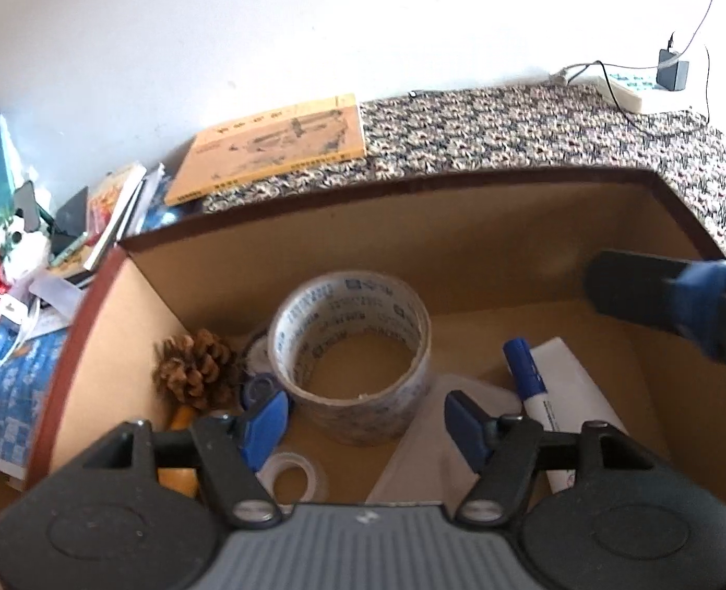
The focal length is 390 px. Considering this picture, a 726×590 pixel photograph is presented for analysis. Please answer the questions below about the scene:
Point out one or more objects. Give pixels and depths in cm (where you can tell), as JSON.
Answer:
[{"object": "yellow book", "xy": [275, 149], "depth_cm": 44.1}, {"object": "blue marker", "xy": [528, 374], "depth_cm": 19.0}, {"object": "small clear tape roll", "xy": [293, 475]}, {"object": "pine cone", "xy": [197, 368], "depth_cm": 21.9}, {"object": "open cardboard box", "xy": [411, 186], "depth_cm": 18.5}, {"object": "patterned carpet", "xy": [541, 128], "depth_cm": 40.5}]

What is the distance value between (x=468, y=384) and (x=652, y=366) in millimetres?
121

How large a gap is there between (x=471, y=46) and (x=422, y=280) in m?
0.44

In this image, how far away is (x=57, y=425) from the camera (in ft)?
0.44

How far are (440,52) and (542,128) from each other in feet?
0.63

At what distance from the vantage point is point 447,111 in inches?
18.19

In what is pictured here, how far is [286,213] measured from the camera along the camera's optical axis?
191 mm

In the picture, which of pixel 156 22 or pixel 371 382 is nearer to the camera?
pixel 371 382

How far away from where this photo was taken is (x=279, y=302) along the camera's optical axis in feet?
0.77

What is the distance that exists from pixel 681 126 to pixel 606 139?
177 millimetres

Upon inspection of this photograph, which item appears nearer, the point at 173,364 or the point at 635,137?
the point at 173,364

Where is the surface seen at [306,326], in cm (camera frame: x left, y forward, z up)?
(3.3, 22.5, -1.8)

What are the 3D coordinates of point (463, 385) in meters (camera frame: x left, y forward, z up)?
(-0.054, 0.202, -0.049)

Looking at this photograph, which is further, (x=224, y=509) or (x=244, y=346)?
(x=244, y=346)

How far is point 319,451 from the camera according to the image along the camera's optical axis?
0.20 metres

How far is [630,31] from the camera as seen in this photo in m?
0.41

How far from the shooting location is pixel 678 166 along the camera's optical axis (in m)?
0.33

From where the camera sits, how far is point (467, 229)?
0.658 feet
